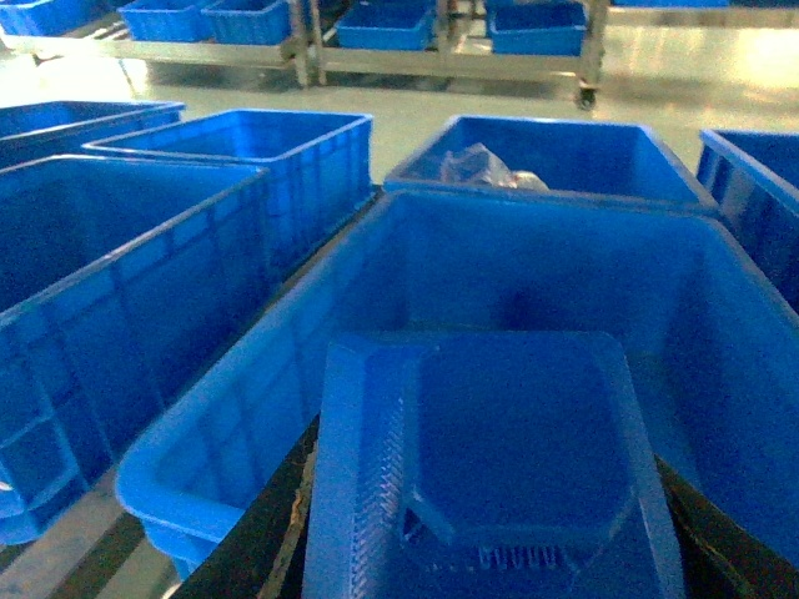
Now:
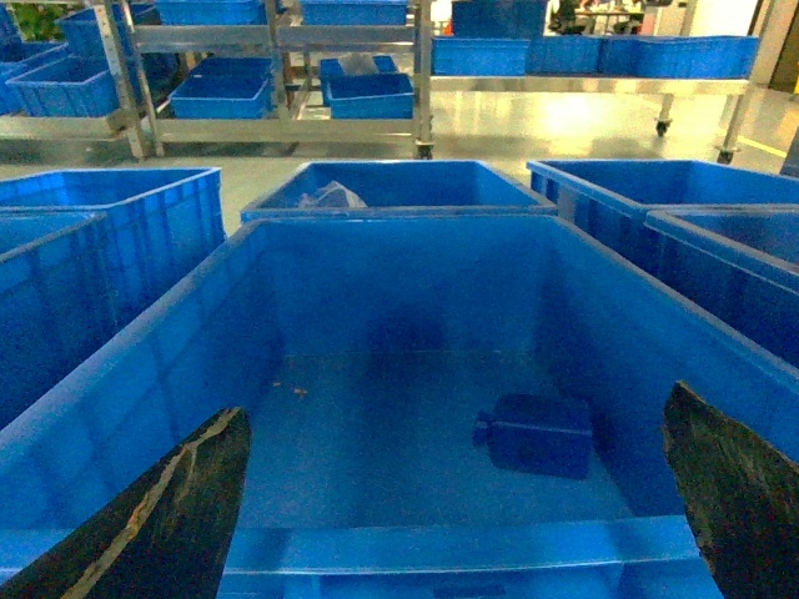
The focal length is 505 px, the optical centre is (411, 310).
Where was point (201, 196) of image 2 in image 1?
[353, 145]
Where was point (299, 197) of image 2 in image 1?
[442, 155]
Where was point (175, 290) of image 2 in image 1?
[317, 270]
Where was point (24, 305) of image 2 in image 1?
[200, 252]
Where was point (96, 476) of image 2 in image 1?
[241, 436]
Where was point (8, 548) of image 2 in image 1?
[181, 508]
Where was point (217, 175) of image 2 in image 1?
[370, 123]
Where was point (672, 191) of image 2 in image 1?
out of view
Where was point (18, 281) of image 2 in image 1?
[197, 232]
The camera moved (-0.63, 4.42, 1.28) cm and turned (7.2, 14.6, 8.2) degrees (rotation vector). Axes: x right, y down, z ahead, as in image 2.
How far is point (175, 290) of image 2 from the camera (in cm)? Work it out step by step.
Same point in image 1: (317, 270)
Lens distortion: small
With the camera's turn undone = (317, 270) rotated by (-7.2, -14.6, -8.2) degrees = (174, 358)
Disparity in y = 358 - 290 = 68 px
Pixels from centre = 358 - 310 = 48 px
Depth = (focal length * move down - pixels from centre * move ahead) / disparity = (505 * 4.42 - 48 * 1.28) / 68 = (2232.1 - 61.44) / 68 = 2170.66 / 68 = 31.9 cm
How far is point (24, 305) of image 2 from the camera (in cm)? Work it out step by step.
Same point in image 1: (200, 252)
Lens distortion: small
With the camera's turn undone = (200, 252) rotated by (-7.2, -14.6, -8.2) degrees = (25, 357)
Disparity in y = 357 - 305 = 52 px
Pixels from centre = 357 - 310 = 47 px
Depth = (focal length * move down - pixels from centre * move ahead) / disparity = (505 * 4.42 - 47 * 1.28) / 52 = (2232.1 - 60.16) / 52 = 2171.94 / 52 = 41.8 cm
